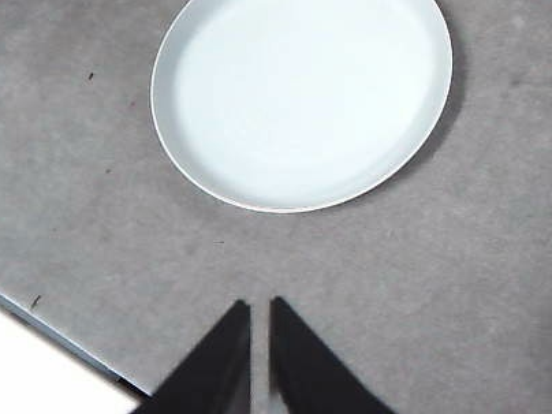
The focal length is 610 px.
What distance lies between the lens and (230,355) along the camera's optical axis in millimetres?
98

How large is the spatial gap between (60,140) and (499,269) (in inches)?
11.30

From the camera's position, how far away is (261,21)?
40.5 cm

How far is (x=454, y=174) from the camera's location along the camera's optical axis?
34.8cm

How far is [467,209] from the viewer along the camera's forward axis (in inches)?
13.39

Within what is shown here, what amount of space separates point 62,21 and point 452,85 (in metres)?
0.284

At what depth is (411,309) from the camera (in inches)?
13.00

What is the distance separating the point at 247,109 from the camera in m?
0.386

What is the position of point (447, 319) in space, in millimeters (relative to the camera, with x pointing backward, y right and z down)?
(-325, 88, 57)

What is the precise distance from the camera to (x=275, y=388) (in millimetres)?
108

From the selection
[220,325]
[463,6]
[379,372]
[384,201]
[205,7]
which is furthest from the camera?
[205,7]

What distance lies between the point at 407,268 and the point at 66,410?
8.15 inches

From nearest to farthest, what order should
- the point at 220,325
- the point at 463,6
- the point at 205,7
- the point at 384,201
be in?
the point at 220,325
the point at 384,201
the point at 463,6
the point at 205,7

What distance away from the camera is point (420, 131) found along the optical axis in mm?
348

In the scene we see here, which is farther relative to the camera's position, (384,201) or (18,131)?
(18,131)

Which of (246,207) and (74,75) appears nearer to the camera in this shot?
(246,207)

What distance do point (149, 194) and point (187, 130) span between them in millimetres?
47

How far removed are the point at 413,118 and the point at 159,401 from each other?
0.299 m

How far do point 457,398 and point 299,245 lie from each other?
0.367 ft

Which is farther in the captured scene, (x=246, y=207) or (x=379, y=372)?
(x=246, y=207)

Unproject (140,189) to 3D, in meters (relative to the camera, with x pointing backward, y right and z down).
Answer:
(-0.389, -0.086, -0.011)

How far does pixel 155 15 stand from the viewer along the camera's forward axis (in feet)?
1.413

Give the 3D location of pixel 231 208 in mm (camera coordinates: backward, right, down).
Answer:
(-370, -27, 1)
